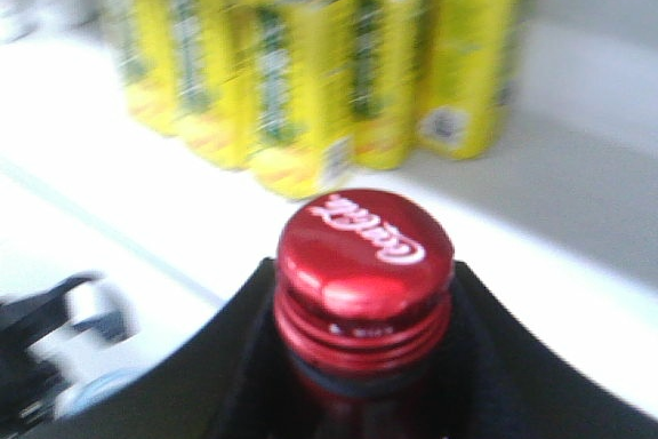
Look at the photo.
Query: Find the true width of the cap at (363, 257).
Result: About 1.0 inches.
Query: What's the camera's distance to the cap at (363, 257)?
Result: Roughly 3.3 inches from the viewpoint.
